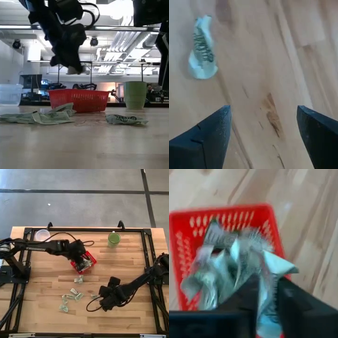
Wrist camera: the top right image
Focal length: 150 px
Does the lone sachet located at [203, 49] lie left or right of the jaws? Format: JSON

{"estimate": "left"}

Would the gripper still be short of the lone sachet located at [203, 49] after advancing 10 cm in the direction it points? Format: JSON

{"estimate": false}

